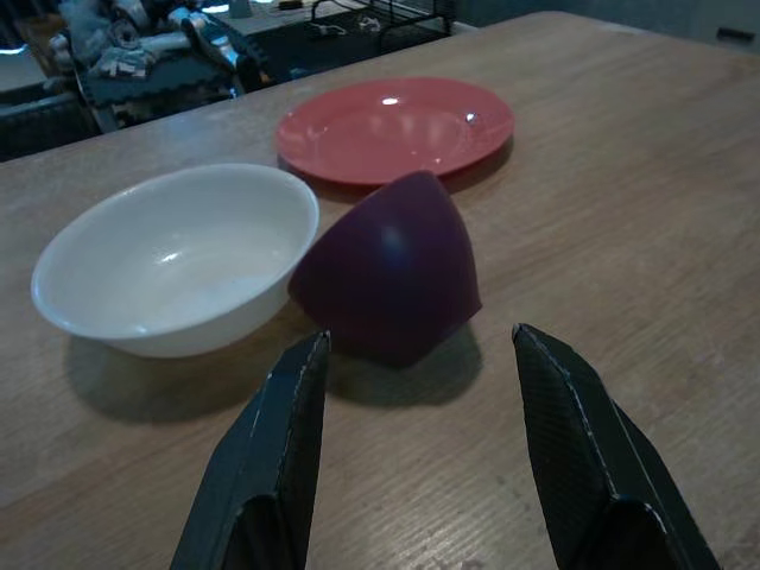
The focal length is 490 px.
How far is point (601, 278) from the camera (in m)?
0.275
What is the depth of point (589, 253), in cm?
29.3
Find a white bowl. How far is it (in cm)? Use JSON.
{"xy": [181, 261], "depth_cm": 30.1}
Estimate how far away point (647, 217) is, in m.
0.317
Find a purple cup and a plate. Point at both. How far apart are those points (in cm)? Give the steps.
Purple cup: pixel (401, 314), depth ~ 20.7 cm
Plate: pixel (373, 131), depth ~ 44.4 cm
Gap in the image plane ~ 15.3 cm
Depth gap = 44.4 - 20.7 = 23.7 cm
Distance = sqrt(gap in the image plane**2 + depth gap**2) = sqrt(15.3**2 + 23.7**2) = 28.2 cm
